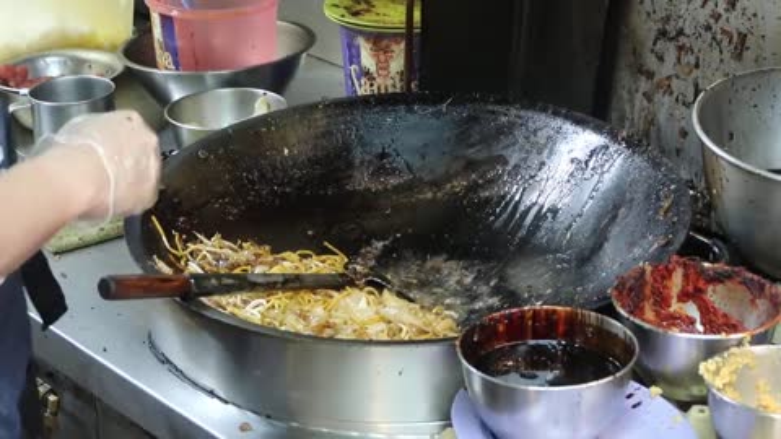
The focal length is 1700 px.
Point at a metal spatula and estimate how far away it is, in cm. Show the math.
Location: (225, 283)
Edge pixels: (98, 286), (407, 296)
Span in the image = √((407 − 98)² + (296 − 286)²) = 309 px
True span ≈ 35.0 cm
Depth = focal length × true span / span in the image = 1700 × 35.0 / 309 = 192.6 cm
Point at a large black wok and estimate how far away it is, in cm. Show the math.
Location: (433, 197)
Edge pixels: (165, 178), (687, 217)
Span in the image = √((687 − 165)² + (217 − 178)²) = 523 px
True span ≈ 70.8 cm
Depth = focal length × true span / span in the image = 1700 × 70.8 / 523 = 230.1 cm
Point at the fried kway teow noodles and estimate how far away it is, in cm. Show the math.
Location: (301, 304)
Edge pixels: (155, 259), (454, 334)
Span in the image = √((454 − 155)² + (334 − 259)²) = 308 px
True span ≈ 38.1 cm
Depth = focal length × true span / span in the image = 1700 × 38.1 / 308 = 210.3 cm
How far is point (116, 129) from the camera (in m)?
1.843
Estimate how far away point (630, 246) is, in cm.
208.7
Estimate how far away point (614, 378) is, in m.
1.741
